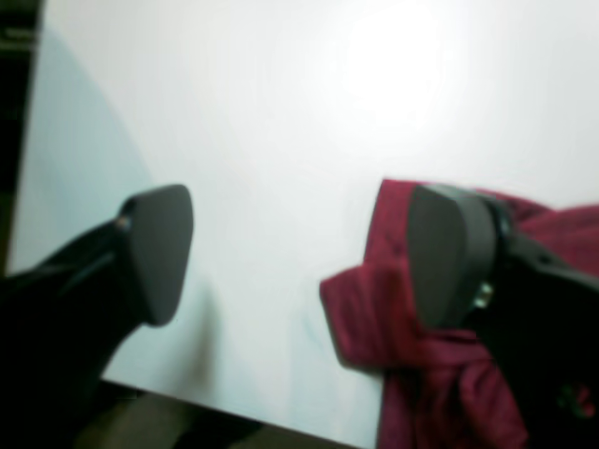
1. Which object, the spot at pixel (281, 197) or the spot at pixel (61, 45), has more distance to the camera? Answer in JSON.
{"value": "spot at pixel (61, 45)"}
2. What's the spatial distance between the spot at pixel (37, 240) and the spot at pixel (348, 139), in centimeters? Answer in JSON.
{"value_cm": 19.8}
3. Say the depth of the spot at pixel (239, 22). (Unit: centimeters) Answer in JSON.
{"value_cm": 18.8}
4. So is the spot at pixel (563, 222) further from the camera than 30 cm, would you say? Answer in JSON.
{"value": false}
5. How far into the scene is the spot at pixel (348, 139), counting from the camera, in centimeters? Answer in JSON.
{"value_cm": 17.4}
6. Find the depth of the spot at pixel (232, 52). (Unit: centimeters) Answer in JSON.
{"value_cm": 18.9}
